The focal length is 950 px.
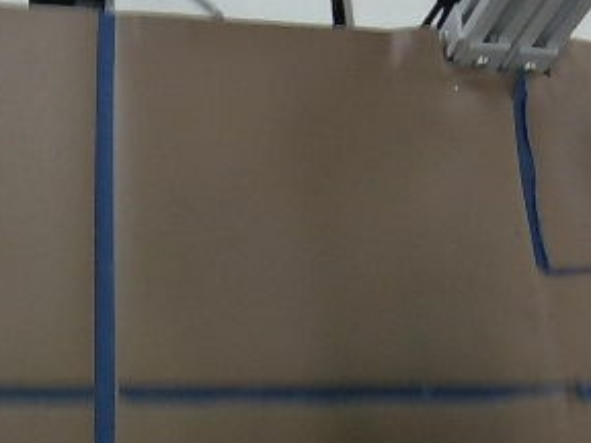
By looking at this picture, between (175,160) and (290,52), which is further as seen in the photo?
(290,52)

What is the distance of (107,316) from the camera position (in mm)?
476

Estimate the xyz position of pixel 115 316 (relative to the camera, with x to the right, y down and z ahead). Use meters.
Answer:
(-0.091, 0.048, 0.477)

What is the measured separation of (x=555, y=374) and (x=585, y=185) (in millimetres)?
124

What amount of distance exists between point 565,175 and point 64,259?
0.297m

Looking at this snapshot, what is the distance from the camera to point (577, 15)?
560 mm

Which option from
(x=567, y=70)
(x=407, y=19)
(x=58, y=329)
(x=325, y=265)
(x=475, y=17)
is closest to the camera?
(x=58, y=329)

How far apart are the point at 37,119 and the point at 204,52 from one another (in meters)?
0.105

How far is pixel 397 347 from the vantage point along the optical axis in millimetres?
503

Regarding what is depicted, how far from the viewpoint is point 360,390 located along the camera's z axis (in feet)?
1.601

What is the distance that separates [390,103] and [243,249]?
0.439 feet

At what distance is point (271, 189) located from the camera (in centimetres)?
52.9

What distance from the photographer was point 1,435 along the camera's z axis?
1.439 feet

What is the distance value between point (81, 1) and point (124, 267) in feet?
0.710

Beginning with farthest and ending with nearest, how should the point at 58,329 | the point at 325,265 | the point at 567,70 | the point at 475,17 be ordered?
the point at 567,70 > the point at 475,17 > the point at 325,265 > the point at 58,329

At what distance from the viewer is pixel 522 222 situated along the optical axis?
0.555 m

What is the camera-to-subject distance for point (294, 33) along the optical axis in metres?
0.579

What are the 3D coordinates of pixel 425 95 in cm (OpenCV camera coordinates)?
(7.7, -7.4, 58.1)

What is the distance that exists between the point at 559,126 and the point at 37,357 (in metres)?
0.339

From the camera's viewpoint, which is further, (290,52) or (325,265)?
(290,52)

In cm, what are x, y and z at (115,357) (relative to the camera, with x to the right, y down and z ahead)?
(-9.0, 6.8, 46.8)

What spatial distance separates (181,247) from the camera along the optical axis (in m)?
0.502

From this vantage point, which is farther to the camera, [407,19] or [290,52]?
[407,19]
